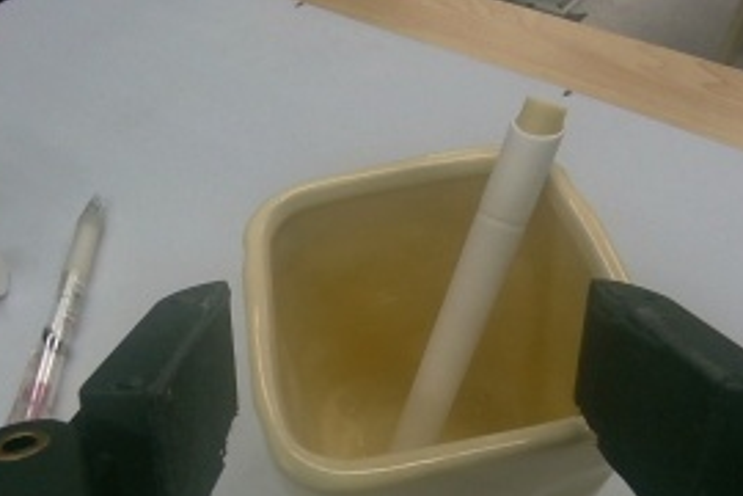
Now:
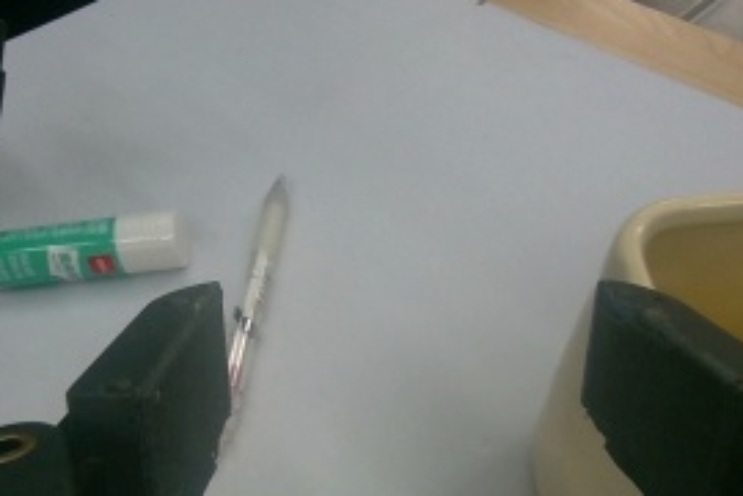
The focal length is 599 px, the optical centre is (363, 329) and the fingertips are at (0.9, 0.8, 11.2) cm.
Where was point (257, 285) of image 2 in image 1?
[66, 304]
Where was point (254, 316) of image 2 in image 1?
[63, 334]
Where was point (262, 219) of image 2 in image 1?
[75, 240]
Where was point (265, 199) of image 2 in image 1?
[78, 221]
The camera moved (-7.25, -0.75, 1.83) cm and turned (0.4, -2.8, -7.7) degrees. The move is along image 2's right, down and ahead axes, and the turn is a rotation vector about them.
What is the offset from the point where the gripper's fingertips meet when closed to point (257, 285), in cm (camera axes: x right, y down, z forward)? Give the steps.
In image 1: (66, 304)
Lens distortion: small
With the camera's turn undone = (66, 304) rotated by (-0.4, 2.8, 7.7) degrees = (107, 272)
Parallax in x = 107 − 257 = -150 px
Pixels from centre = 107 − 363 = -256 px
Depth = (focal length × move right − pixels from centre × move ahead) / parallax = (599 × (-7.25) − (-256) × 1.83) / (-150) = (-4342.75 − (-468.48)) / (-150) = -3874.27 / (-150) = 25.8 cm
Right of the camera = (x − centre x) × depth / focal length = (257 − 363) × 25.8 / 599 = -4.6 cm
Down from the camera = (y − centre y) × depth / focal length = (285 − 329) × 25.8 / 599 = -1.9 cm
Offset = (right, down, depth) − fingertips = (-4.6, -1.9, 25.8) − (0.9, 0.8, 11.2) = (-5.5, -2.7, 14.6) cm
Is that point where the fingertips would close? no
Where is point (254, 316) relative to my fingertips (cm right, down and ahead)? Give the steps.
In image 1: (63, 334)
Lens distortion: small
With the camera's turn undone = (63, 334) rotated by (-0.4, 2.8, 7.7) degrees = (100, 301)
Parallax in x = 100 − 254 = -154 px
Pixels from centre = 100 − 363 = -263 px
Depth = (focal length × move right − pixels from centre × move ahead) / parallax = (599 × (-7.25) − (-263) × 1.83) / (-154) = (-4342.75 − (-481.29)) / (-154) = -3861.46 / (-154) = 25.1 cm
Right of the camera = (x − centre x) × depth / focal length = (254 − 363) × 25.1 / 599 = -4.6 cm
Down from the camera = (y − centre y) × depth / focal length = (316 − 329) × 25.1 / 599 = -0.5 cm
Offset = (right, down, depth) − fingertips = (-4.6, -0.5, 25.1) − (0.9, 0.8, 11.2) = (-5.5, -1.3, 13.9) cm
Is that point where the fingertips would close? no
